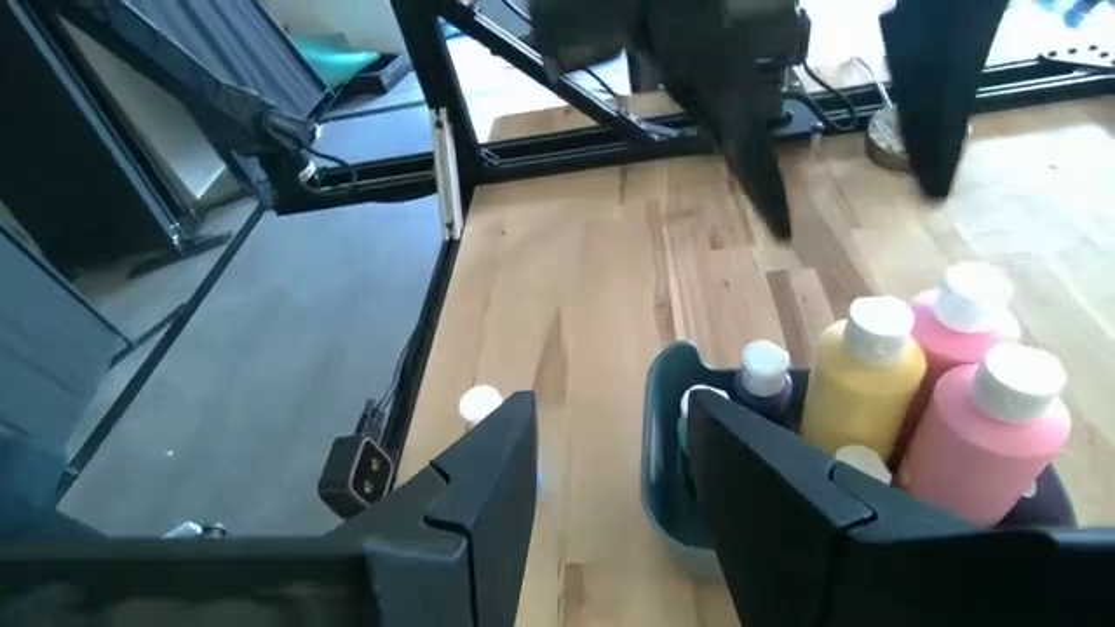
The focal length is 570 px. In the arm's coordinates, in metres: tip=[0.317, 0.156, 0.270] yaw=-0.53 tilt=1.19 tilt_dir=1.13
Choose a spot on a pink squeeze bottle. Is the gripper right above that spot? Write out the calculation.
Pink squeeze bottle: pixel (988, 441)
Where the gripper would land: below the image
Gap right in the image ≈ 0.134 m
Gap up in the image ≈ 0.068 m
Image right, in the arm's axes = (cos(yaw), sin(yaw)) = (cos(-0.53), sin(-0.53)) = (0.863, -0.506)
Image up, in the arm's axes = (-sin(yaw), cos(yaw)) = (0.506, 0.863)
Move = gap right * image right + gap up * image up = 0.134 * (0.863, -0.506) + 0.068 * (0.506, 0.863) = (0.150, -0.009) m
Goal = tip + move = (0.317, 0.156) + (0.150, -0.009) = (0.467, 0.147) m
Length of the move = sqrt(0.150^2 + (-0.009)^2) = 0.150 m
Lined up (within 0.02 m)? 0.150 >= 0.02, so no
